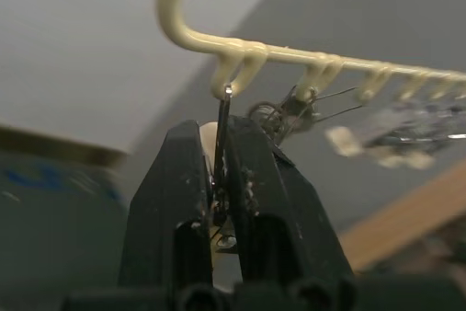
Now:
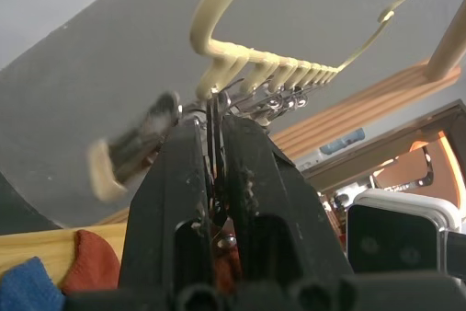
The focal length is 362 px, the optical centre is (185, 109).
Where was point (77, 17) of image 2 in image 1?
[192, 79]
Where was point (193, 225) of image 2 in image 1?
on the gripper
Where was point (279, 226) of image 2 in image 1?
on the gripper
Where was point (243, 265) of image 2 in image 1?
on the gripper
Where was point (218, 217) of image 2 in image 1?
on the gripper
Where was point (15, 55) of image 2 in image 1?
[144, 125]
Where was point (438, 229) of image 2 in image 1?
out of view
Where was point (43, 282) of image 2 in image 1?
out of view
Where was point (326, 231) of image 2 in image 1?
on the gripper
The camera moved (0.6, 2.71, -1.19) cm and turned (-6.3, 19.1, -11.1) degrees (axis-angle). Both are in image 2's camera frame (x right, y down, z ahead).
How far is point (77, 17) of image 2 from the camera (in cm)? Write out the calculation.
In image 1: (192, 79)
Lens distortion: small
Without the rotation = (192, 79) rotated by (6.3, -19.1, 11.1) degrees = (78, 26)
Parallax in y = 26 − 17 = 9 px, too small to triangulate
Estimated depth ≈ 98.6 cm
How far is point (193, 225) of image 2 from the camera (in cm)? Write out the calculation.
In image 1: it moves with the camera, so can't triangulate
Estimated depth ≈ 6.3 cm
